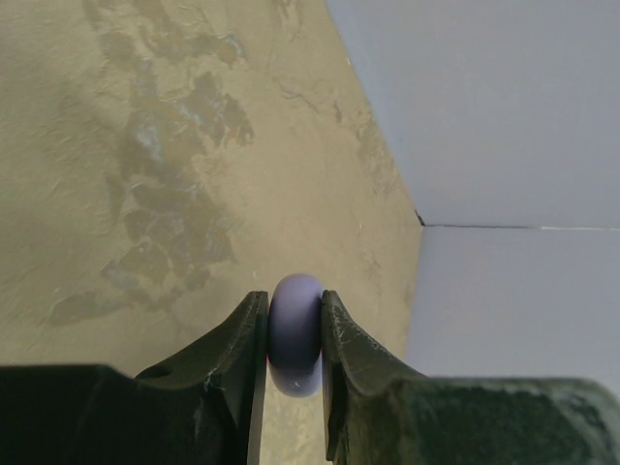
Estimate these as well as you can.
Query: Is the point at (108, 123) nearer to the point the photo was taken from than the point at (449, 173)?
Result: yes
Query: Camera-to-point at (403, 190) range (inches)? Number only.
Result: 24.4
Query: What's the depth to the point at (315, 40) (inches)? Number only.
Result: 13.8
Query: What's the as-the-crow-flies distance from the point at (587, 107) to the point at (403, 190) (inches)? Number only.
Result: 10.4
